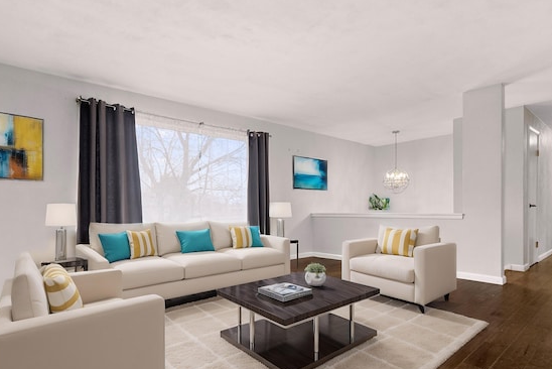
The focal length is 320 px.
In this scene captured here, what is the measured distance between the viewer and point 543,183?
20.0 feet

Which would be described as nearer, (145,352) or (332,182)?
(145,352)

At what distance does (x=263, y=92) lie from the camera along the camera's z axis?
174 inches

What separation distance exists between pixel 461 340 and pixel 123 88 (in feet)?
14.8

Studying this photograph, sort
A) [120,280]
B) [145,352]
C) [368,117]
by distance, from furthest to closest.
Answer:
[368,117]
[120,280]
[145,352]

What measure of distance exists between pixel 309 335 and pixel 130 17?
2.90 metres

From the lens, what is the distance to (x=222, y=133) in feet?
17.0

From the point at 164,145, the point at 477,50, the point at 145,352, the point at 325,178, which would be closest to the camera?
the point at 145,352

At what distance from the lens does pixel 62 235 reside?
330 cm

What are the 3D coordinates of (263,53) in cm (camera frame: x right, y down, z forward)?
(-13, -133, 330)

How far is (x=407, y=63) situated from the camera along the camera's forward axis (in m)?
3.55

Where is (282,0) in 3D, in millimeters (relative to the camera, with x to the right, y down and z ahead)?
(44, -1367, 2429)

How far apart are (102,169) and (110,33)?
165 cm

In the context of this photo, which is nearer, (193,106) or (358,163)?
(193,106)

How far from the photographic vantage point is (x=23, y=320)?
126 centimetres

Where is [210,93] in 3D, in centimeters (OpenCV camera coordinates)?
(-91, -125, 438)

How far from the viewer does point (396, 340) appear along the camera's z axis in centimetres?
249

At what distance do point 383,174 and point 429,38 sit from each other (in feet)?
18.5

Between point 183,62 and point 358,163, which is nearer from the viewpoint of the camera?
point 183,62

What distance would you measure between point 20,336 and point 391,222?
16.1 ft

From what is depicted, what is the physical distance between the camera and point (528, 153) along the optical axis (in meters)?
5.26

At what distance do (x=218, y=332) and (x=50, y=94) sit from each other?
325 centimetres

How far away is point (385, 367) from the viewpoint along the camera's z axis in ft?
6.83
